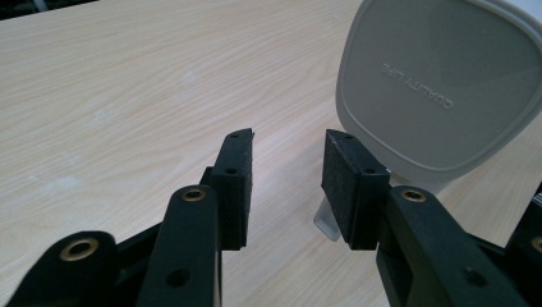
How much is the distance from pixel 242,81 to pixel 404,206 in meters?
0.292 meters

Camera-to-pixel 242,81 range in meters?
0.336 meters

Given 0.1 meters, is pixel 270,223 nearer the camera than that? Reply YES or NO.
NO

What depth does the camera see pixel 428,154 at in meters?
0.127 meters

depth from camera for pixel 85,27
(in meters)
0.383 meters

